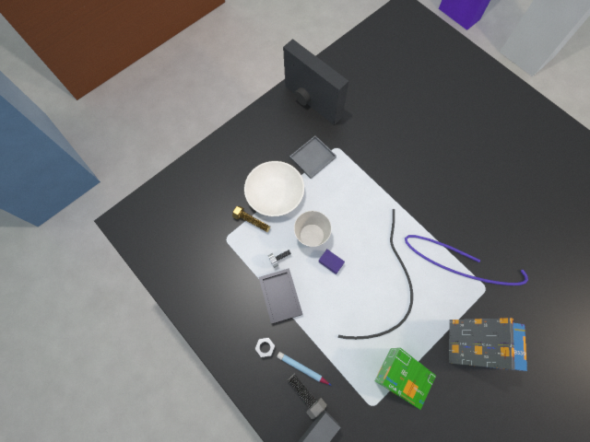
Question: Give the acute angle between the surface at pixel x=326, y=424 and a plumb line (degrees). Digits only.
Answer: 89

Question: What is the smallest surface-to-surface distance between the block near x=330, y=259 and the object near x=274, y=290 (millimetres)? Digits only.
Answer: 60

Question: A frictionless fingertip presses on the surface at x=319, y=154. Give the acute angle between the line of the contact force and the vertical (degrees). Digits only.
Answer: 0

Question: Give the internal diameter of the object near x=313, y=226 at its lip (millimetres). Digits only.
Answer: 71

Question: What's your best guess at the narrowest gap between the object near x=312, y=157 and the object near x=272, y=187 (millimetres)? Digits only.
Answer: 25

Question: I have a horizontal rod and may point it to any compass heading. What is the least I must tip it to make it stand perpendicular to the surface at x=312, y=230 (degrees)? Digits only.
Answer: 89

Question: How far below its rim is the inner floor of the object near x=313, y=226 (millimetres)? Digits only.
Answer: 49

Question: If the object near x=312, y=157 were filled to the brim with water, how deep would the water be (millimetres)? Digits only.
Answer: 9

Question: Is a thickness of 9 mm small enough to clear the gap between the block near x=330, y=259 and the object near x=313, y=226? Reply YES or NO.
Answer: YES

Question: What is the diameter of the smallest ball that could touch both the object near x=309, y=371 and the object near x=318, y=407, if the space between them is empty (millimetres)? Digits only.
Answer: 10

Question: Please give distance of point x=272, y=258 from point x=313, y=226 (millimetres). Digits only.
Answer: 114

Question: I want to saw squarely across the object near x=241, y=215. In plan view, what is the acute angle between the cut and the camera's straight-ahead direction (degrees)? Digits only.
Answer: 30

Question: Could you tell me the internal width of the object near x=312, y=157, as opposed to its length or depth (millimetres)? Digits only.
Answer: 65

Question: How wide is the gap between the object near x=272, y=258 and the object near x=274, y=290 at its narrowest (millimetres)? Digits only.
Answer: 9

